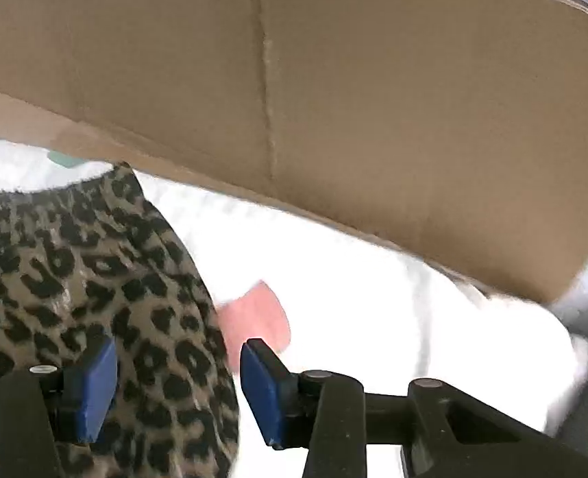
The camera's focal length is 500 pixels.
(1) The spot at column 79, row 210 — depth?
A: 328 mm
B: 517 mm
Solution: A
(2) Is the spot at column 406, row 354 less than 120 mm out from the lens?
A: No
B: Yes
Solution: A
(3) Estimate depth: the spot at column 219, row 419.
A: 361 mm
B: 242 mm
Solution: B
